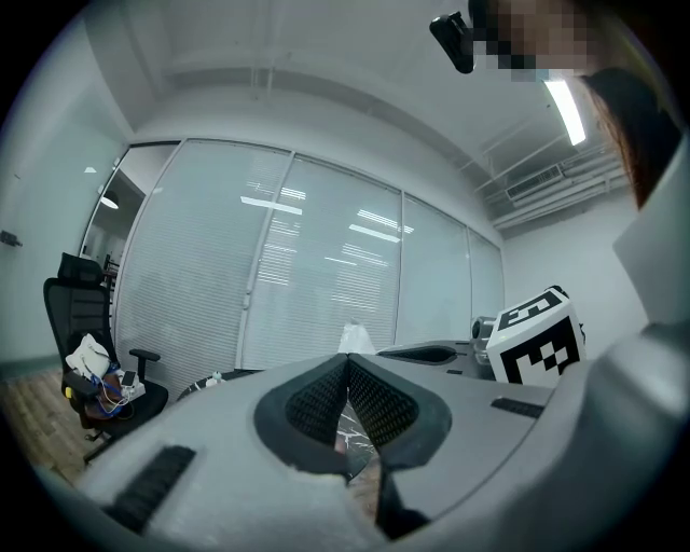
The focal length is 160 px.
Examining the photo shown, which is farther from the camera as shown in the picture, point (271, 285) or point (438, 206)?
point (438, 206)

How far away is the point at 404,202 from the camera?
1.47m

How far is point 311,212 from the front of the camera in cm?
114.9

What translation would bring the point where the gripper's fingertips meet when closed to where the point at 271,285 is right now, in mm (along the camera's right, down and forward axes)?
(-482, 14, 872)

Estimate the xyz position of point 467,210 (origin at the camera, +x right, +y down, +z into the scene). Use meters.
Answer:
(1.672, -0.879, 1.845)

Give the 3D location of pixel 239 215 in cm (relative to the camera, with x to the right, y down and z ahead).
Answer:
(-73.4, -41.4, 97.8)

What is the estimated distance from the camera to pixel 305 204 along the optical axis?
3.764 feet

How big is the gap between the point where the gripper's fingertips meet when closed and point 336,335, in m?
1.02

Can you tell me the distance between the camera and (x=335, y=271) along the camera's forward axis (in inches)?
44.70

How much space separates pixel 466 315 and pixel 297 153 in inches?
91.06

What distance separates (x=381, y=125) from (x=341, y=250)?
1.84 meters

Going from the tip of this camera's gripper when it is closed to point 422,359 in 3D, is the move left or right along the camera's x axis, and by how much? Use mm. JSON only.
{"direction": "right", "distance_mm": 79}

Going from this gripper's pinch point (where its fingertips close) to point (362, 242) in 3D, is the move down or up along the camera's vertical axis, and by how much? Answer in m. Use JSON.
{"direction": "up", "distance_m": 0.307}

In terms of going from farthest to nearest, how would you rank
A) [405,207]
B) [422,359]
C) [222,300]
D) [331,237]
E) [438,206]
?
[438,206] → [405,207] → [331,237] → [222,300] → [422,359]

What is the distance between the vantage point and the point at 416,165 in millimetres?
1654

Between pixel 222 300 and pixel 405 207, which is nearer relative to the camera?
pixel 222 300

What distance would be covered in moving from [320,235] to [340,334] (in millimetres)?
711

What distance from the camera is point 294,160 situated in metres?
1.18

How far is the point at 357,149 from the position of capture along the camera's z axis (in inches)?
55.35

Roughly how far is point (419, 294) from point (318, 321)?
885 mm

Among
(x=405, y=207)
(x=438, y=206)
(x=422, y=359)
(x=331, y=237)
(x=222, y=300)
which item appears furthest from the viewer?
(x=438, y=206)

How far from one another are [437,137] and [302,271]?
2549 mm

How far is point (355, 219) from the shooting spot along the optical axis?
1.26 metres

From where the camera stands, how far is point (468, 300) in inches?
61.23

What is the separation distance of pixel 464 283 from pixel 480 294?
37.9 centimetres

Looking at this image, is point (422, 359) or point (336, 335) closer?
point (422, 359)

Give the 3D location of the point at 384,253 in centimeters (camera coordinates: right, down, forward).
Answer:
(31.4, -16.8, 128.9)
